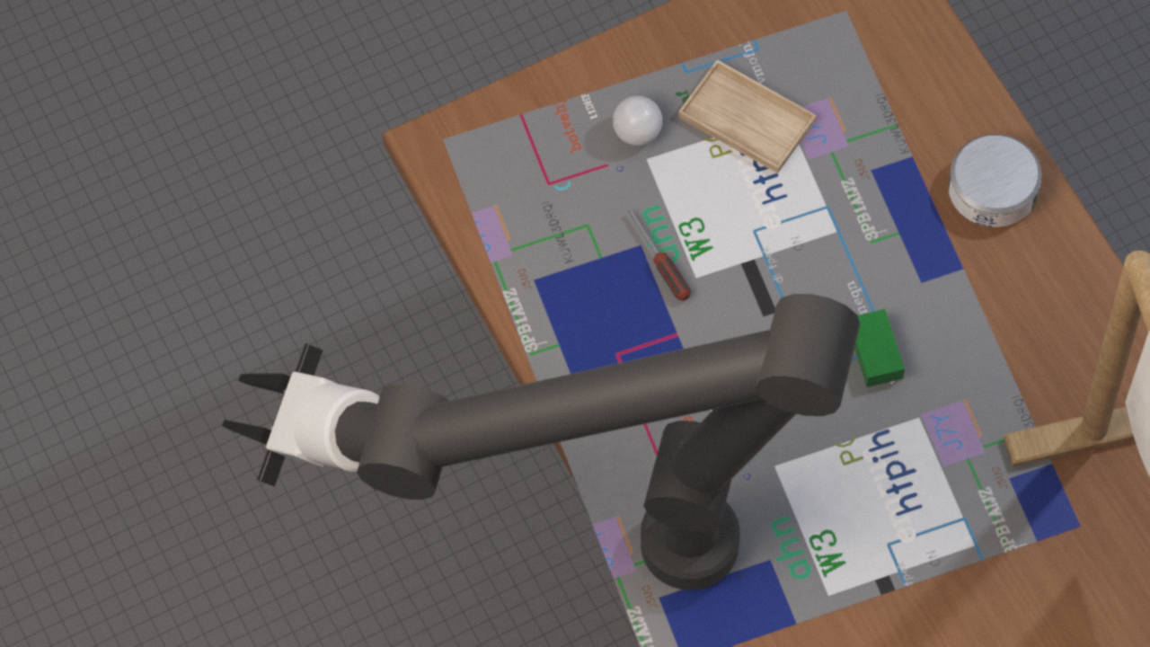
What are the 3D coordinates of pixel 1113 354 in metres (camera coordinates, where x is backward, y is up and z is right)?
(-3.038, -0.027, 0.463)

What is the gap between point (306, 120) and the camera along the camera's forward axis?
4246 millimetres

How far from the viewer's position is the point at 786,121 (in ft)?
11.024

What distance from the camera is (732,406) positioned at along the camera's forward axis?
2.858 m

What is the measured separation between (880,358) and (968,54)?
0.347 metres

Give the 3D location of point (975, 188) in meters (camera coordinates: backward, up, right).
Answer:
(-3.290, 0.126, 0.373)

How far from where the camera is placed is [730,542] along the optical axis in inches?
123.54

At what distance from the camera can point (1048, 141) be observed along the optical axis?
4216 mm

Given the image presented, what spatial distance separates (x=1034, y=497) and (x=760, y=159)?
0.420 meters

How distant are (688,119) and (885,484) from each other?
414 mm

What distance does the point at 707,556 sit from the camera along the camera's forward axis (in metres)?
3.132

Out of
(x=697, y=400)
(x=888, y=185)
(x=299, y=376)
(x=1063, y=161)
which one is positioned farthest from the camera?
(x=1063, y=161)

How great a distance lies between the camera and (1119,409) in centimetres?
321.3

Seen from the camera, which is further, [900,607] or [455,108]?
[455,108]

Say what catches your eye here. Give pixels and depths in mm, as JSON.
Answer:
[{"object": "can", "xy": [995, 180], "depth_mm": 3293}, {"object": "screwdriver", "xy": [666, 267], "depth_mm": 3282}]

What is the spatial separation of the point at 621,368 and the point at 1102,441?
585mm

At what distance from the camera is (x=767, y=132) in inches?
132.10
